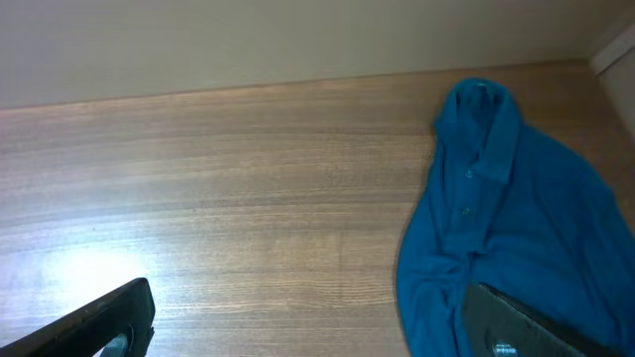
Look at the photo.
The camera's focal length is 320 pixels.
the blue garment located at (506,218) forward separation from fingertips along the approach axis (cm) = 31.6
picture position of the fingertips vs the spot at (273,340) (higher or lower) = higher
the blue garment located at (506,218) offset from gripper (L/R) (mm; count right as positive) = 269
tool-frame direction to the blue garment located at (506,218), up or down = down
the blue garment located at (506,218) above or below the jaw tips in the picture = above
